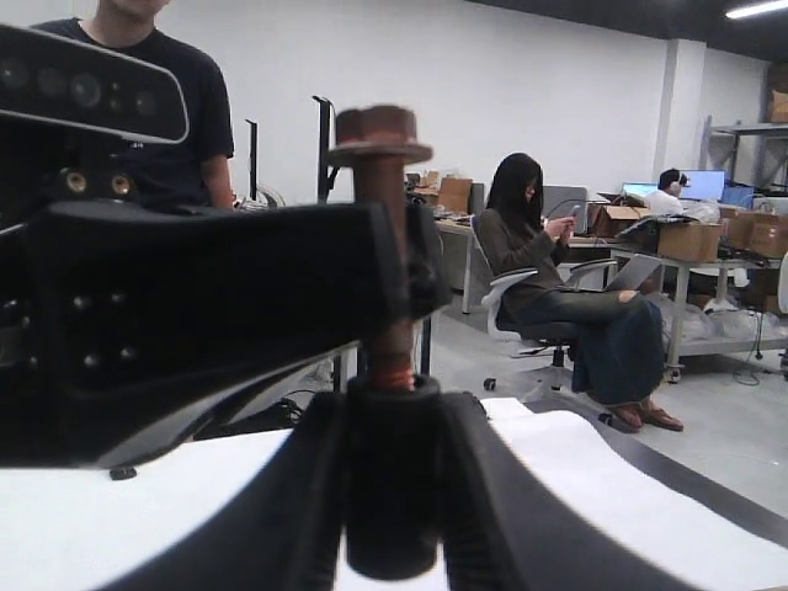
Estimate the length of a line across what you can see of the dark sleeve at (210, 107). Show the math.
Physical size ≈ 22.2 cm
Edge pixels: (206, 66), (215, 155)
Apparent size = √((215 - 206)² + (155 - 66)²) = 89 px
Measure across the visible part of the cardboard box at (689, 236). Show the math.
Physical size ≈ 19.3 cm
Edge pixels: (689, 223), (689, 261)
Apparent size = 261 - 223 = 38 px
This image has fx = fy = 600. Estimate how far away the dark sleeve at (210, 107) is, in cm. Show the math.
Depth = focal length × physical size / apparent size = 600 × 22.2 / 89 = 149.7 cm
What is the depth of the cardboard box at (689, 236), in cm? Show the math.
Depth = focal length × physical size / apparent size = 600 × 19.3 / 38 = 304.7 cm
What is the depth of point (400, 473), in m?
0.104
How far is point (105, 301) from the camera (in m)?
0.118
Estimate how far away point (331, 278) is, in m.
0.100
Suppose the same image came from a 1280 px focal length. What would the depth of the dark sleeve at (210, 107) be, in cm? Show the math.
Depth = focal length × physical size / apparent size = 1280 × 22.2 / 89 = 319.3 cm
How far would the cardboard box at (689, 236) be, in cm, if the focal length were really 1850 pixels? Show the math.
Depth = focal length × physical size / apparent size = 1850 × 19.3 / 38 = 939.6 cm
